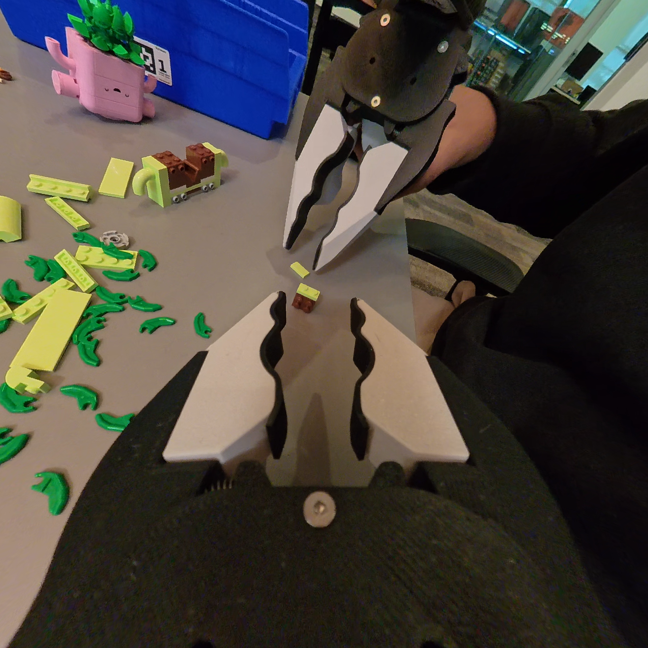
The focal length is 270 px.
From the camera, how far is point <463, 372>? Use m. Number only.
0.201
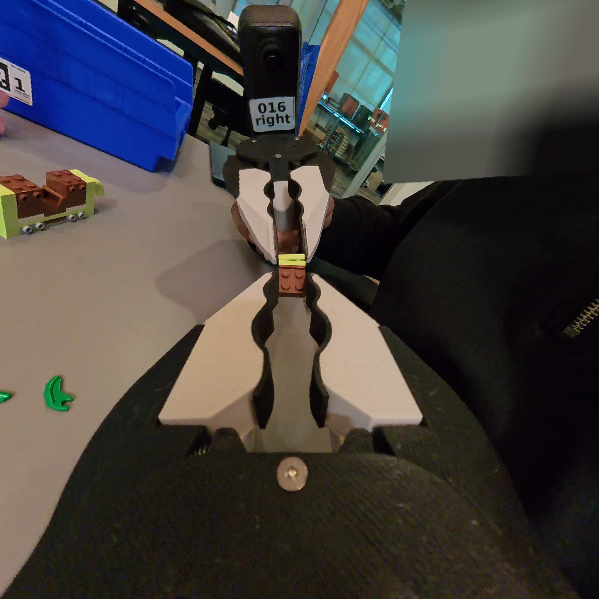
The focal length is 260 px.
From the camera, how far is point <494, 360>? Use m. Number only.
0.172
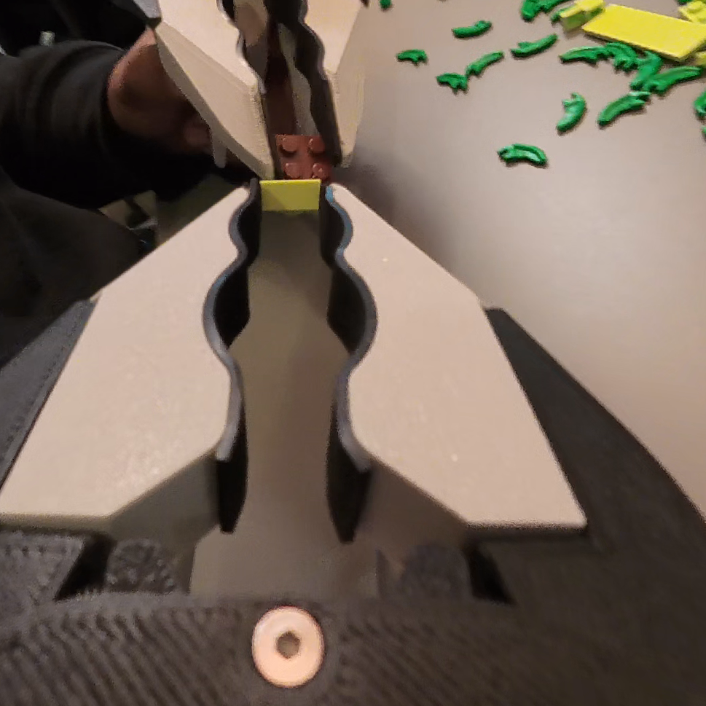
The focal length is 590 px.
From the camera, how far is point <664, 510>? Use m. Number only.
0.073
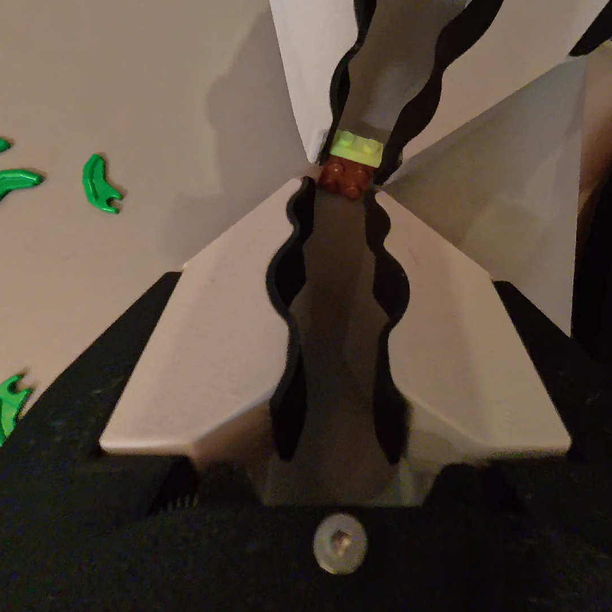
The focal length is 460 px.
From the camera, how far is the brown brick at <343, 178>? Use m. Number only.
0.143
